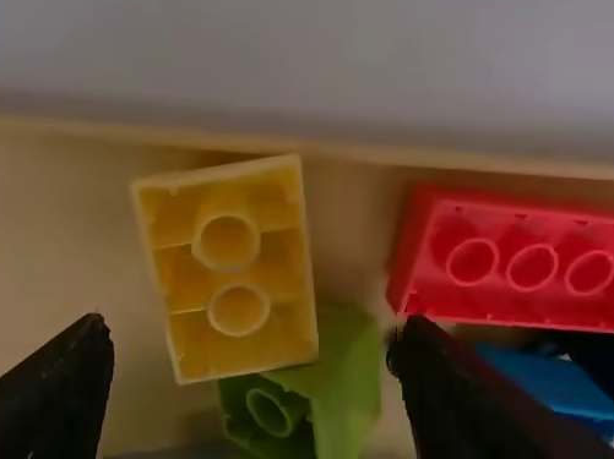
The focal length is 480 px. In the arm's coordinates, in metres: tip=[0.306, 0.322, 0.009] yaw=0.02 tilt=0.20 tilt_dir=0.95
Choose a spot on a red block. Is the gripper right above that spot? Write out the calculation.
Red block: at (522, 257)
Spot straight below the gripper: (249, 323)
Offset right in the picture ~ 0.068 m
Offset up in the picture ~ 0.006 m
Picture right, in the arm's axes = (cos(yaw), sin(yaw)) = (cos(0.02), sin(0.02)) = (1.000, 0.020)
Picture up, in the arm's axes = (-sin(yaw), cos(yaw)) = (-0.020, 1.000)
Move = offset right * picture right + offset up * picture up = 0.068 * (1.000, 0.020) + 0.006 * (-0.020, 1.000) = (0.068, 0.007) m
New position = tip + move = (0.306, 0.322) + (0.068, 0.007) = (0.374, 0.329) m
Length of the move = sqrt(0.068**2 + 0.007**2) = 0.068 m
Lined up (within 0.02 m)? 0.068 >= 0.02, so no
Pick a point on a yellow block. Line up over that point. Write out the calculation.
Yellow block: at (234, 269)
Spot straight below the gripper: (249, 323)
Offset right in the picture ~ -0.003 m
Offset up in the picture ~ 0.013 m
Picture right, in the arm's axes = (cos(yaw), sin(yaw)) = (cos(0.02), sin(0.02)) = (1.000, 0.020)
Picture up, in the arm's axes = (-sin(yaw), cos(yaw)) = (-0.020, 1.000)
Move = offset right * picture right + offset up * picture up = -0.003 * (1.000, 0.020) + 0.013 * (-0.020, 1.000) = (-0.003, 0.013) m
New position = tip + move = (0.306, 0.322) + (-0.003, 0.013) = (0.303, 0.335) m
Length of the move = sqrt((-0.003)**2 + 0.013**2) = 0.013 m
Lined up before moving (within 0.02 m)? 0.013 < 0.02, so yes
